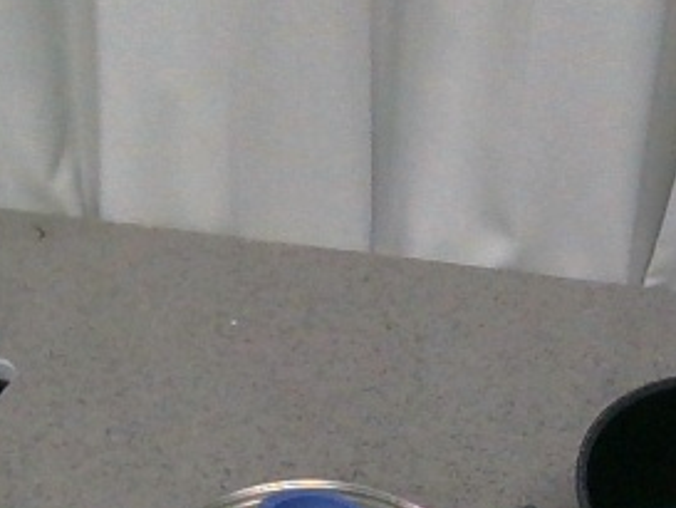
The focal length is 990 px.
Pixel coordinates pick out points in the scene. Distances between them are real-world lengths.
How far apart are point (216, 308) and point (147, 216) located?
0.131 m

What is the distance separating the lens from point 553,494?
0.496 m

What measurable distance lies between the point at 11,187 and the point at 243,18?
234mm

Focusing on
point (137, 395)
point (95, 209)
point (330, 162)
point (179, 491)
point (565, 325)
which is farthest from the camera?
point (95, 209)

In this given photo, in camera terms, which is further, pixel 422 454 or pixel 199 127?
pixel 199 127

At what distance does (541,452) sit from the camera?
524 mm

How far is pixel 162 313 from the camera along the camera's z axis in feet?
2.129

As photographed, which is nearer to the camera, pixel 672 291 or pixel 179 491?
pixel 179 491

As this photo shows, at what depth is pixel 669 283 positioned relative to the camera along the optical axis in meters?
0.675

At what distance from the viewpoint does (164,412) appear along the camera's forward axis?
1.834ft

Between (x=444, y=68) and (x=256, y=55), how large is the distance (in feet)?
0.399

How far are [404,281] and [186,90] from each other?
0.636 feet

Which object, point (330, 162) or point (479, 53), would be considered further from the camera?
point (330, 162)

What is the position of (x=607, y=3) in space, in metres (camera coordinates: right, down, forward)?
(0.160, -0.147, 0.588)

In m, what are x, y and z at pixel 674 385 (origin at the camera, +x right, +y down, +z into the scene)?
(0.154, 0.059, 0.435)

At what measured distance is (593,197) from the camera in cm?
65.5

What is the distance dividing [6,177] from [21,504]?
1.078 ft

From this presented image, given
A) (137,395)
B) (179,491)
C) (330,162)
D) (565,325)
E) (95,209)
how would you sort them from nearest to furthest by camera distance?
(179,491) → (137,395) → (565,325) → (330,162) → (95,209)

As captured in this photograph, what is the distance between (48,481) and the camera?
51.1cm

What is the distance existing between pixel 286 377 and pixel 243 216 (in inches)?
6.99

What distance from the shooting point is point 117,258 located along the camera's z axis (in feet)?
2.328

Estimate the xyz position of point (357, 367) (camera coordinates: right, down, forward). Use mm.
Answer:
(12, 69, 596)

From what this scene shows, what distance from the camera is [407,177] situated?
69.9 cm
